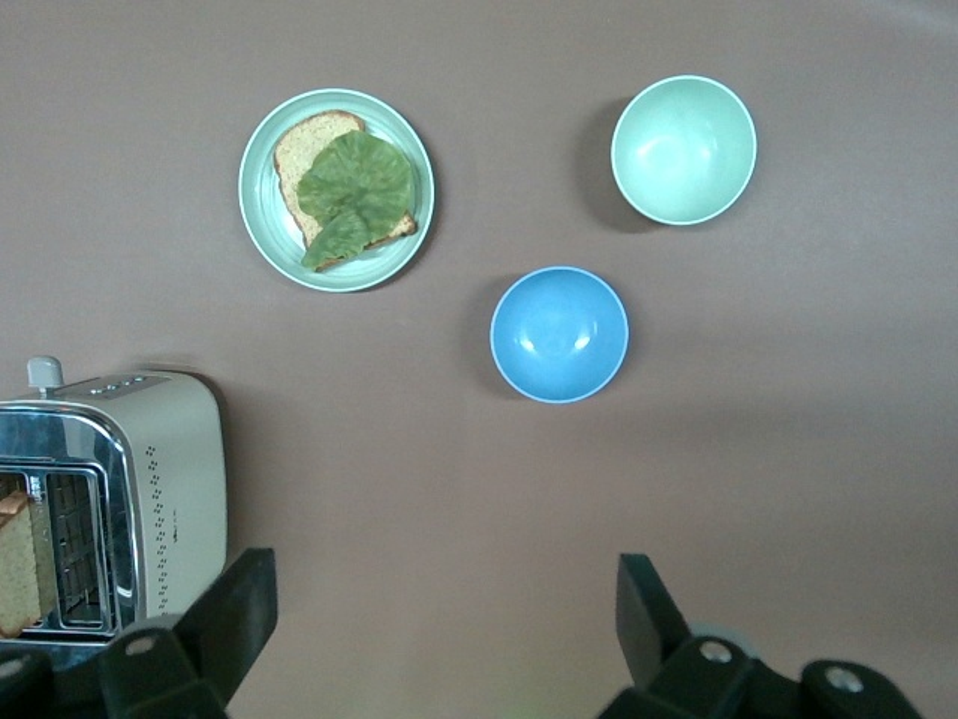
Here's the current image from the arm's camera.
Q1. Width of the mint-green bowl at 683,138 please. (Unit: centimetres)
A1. 13.5 centimetres

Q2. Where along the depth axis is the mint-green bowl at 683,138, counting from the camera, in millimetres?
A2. 579 millimetres

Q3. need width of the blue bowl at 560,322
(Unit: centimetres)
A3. 13.8 centimetres

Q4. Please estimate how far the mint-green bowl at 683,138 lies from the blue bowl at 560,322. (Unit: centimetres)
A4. 22.1 centimetres

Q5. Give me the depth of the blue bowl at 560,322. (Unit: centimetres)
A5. 61.8 centimetres

